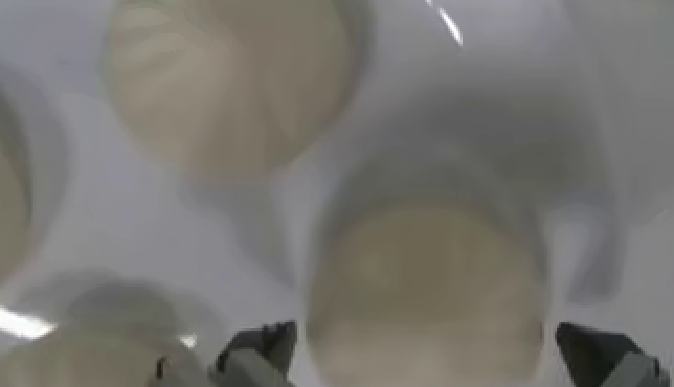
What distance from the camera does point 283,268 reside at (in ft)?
0.853

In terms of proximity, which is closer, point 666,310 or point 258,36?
point 258,36

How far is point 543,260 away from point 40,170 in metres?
0.183

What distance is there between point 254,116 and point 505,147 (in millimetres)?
92

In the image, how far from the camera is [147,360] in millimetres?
262

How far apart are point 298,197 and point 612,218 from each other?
0.394 ft

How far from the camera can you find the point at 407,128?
0.252 m

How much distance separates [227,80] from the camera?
0.235m

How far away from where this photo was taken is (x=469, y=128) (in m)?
0.251

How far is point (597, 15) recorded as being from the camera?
261 mm

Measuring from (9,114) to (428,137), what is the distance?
14.6 centimetres

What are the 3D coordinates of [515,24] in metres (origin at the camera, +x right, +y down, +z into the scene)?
(0.065, -0.061, 0.241)

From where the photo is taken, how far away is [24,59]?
0.243 meters

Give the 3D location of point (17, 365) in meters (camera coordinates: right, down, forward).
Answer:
(-0.108, 0.058, 0.245)

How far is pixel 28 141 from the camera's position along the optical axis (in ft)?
0.806

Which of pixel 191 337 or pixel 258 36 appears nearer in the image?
pixel 258 36

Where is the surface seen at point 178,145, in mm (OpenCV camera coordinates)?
(-54, -17, 241)

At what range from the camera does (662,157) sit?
0.865ft

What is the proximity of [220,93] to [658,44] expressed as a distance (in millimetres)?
172

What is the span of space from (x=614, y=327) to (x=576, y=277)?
0.093 ft
